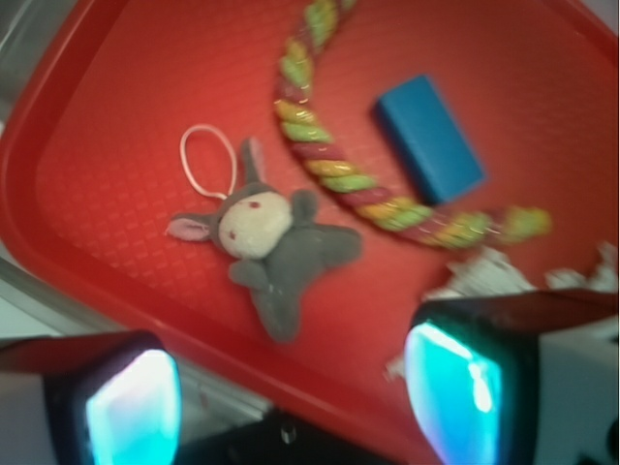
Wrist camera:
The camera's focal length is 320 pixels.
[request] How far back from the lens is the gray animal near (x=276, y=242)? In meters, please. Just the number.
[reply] 0.128
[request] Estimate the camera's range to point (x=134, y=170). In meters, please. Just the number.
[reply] 0.161
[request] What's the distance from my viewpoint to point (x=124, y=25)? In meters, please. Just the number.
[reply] 0.163
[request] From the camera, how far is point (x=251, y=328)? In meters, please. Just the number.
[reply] 0.158
